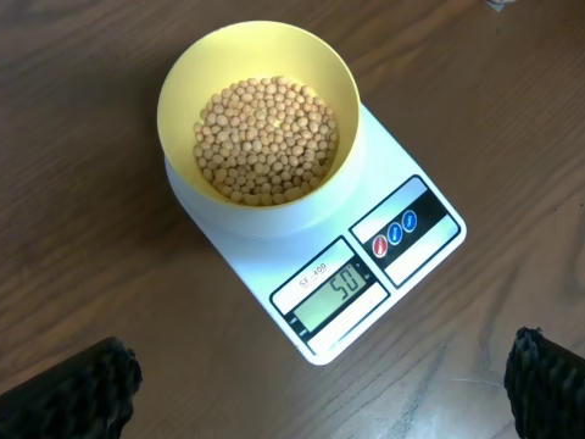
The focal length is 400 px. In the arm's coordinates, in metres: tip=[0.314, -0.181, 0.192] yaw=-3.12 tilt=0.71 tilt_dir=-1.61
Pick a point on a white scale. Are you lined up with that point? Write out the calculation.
White scale: pixel (419, 264)
Going straight down, the gripper lands at: (306, 335)
Error right in the image ≈ 0.080 m
Error up in the image ≈ 0.050 m
Image right, in the arm's axes = (cos(yaw), sin(yaw)) = (cos(-3.12), sin(-3.12)) = (-1.000, -0.022)
Image up, in the arm's axes = (-sin(yaw), cos(yaw)) = (0.022, -1.000)
Move = error right × image right + error up × image up = 0.080 × (-1.000, -0.022) + 0.050 × (0.022, -1.000) = (-0.079, -0.052) m
New position = tip + move = (0.314, -0.181) + (-0.079, -0.052) = (0.235, -0.233) m
Length of the move = √((-0.079)² + (-0.052)²) = 0.095 m
Lined up (within 0.02 m)? 0.095 ≥ 0.02, so no
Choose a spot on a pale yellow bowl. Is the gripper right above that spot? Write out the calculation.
Pale yellow bowl: pixel (178, 109)
Going straight down, the gripper lands at: (306, 335)
Error right in the image ≈ -0.084 m
Error up in the image ≈ 0.136 m
Image right, in the arm's axes = (cos(yaw), sin(yaw)) = (cos(-3.12), sin(-3.12)) = (-1.000, -0.022)
Image up, in the arm's axes = (-sin(yaw), cos(yaw)) = (0.022, -1.000)
Move = error right × image right + error up × image up = -0.084 × (-1.000, -0.022) + 0.136 × (0.022, -1.000) = (0.087, -0.134) m
New position = tip + move = (0.314, -0.181) + (0.087, -0.134) = (0.401, -0.315) m
Length of the move = √(0.087² + (-0.134)²) = 0.160 m
Lined up (within 0.02 m)? 0.160 ≥ 0.02, so no
